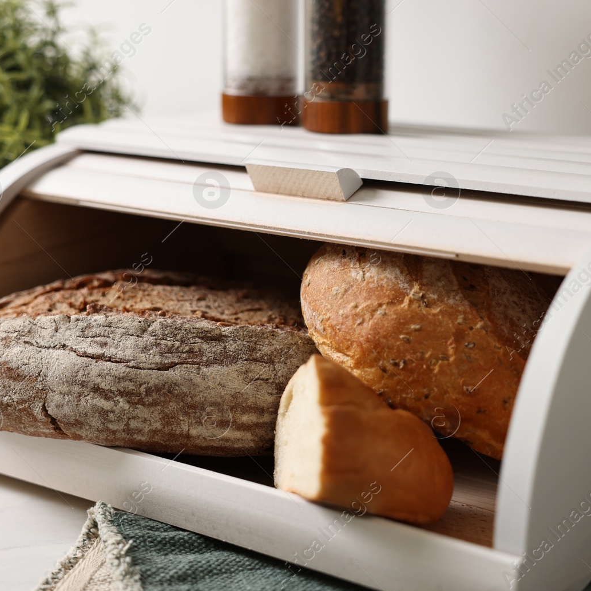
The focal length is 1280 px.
Query: For the piece of white bread and the spot at pixel (99, 154), which is farther from the camera?
Result: The spot at pixel (99, 154).
Query: So which is further, the spot at pixel (363, 226) or the spot at pixel (28, 211)?
Result: I'd go with the spot at pixel (28, 211).
Query: I'm checking: the spot at pixel (107, 388) further than 0.3 m from the camera?
Result: yes
Query: Calculate the distance from the piece of white bread located at (357, 448) to the spot at pixel (99, 154).
Result: The distance is about 0.319 m.
Query: Straight-line distance, the spot at pixel (363, 226) to the spot at pixel (107, 388)?
Result: approx 0.175 m
